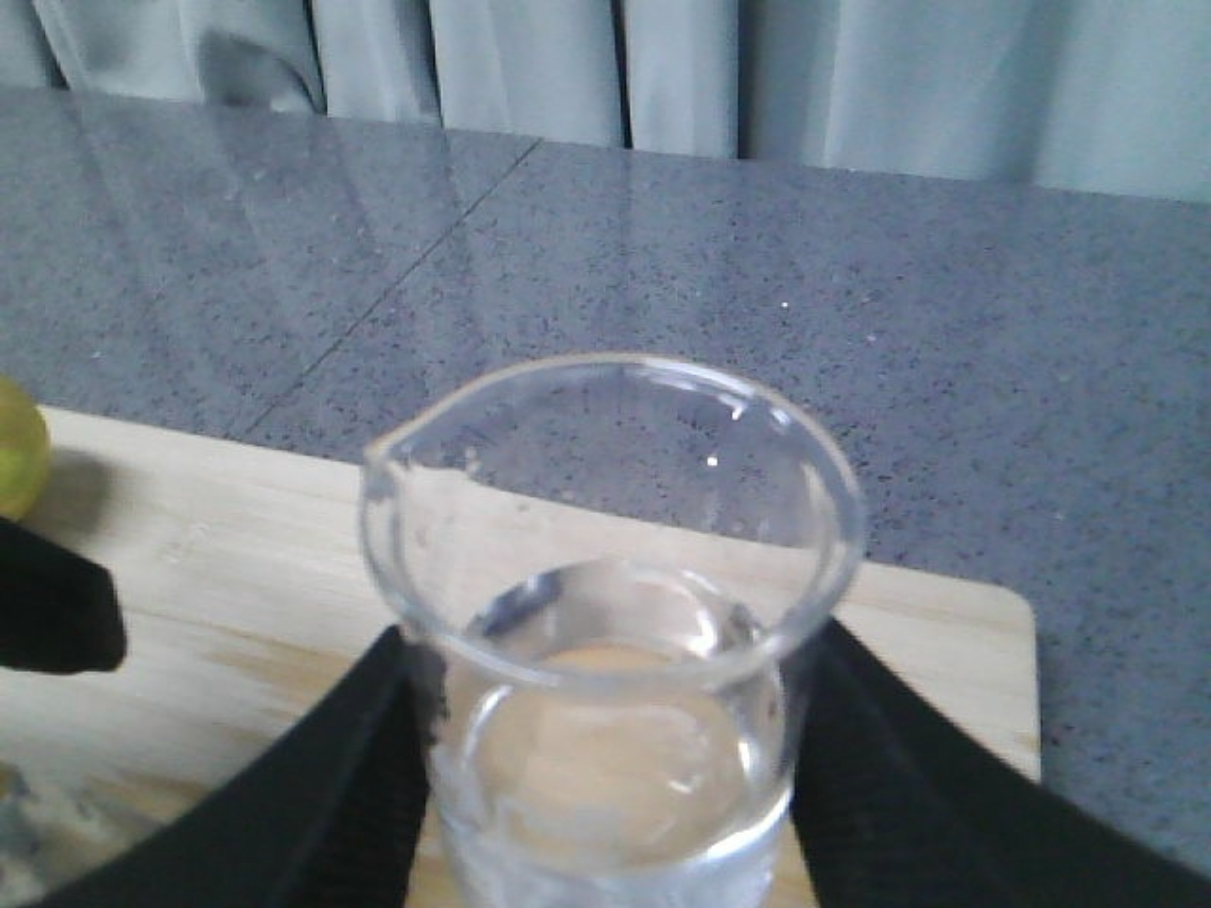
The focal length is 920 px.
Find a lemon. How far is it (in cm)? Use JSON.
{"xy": [23, 426], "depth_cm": 26.8}
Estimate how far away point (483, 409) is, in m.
0.10
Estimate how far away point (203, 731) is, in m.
0.23
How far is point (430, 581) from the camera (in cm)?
11.0
